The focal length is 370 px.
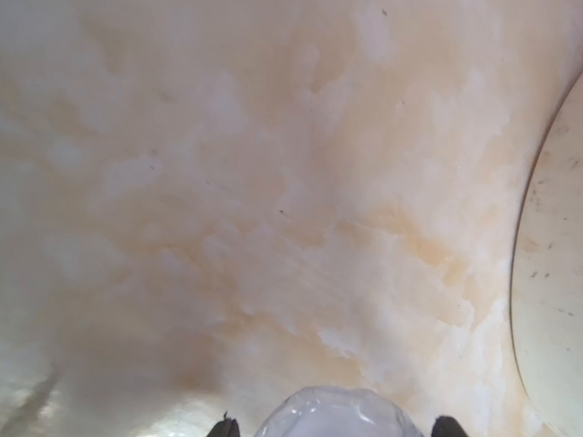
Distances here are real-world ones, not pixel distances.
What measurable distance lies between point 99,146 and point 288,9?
0.059m

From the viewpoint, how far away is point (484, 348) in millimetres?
148

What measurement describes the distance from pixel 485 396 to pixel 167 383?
13.5 centimetres

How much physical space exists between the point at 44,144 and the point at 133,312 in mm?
42

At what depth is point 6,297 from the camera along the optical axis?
0.297ft

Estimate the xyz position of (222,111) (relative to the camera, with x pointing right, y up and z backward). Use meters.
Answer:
(-0.018, 0.026, -0.101)

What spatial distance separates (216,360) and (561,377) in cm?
13.1

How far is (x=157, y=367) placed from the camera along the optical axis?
0.339ft

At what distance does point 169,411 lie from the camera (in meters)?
0.106

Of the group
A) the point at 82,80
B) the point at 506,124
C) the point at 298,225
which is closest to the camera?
the point at 82,80

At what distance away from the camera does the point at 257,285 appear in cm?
11.0

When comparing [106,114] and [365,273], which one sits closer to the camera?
[106,114]

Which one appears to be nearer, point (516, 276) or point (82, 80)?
point (82, 80)

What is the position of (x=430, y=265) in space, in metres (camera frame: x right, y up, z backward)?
(0.053, -0.017, -0.132)

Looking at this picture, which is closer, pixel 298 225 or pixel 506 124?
pixel 298 225

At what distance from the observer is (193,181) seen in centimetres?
10.0

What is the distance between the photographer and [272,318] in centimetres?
11.3

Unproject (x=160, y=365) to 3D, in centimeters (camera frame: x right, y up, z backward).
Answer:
(-3.5, -3.8, -10.4)

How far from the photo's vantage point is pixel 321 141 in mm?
111

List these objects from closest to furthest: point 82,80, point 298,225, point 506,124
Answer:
point 82,80
point 298,225
point 506,124

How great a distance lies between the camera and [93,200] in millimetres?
93

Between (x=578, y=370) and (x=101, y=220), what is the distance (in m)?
0.163
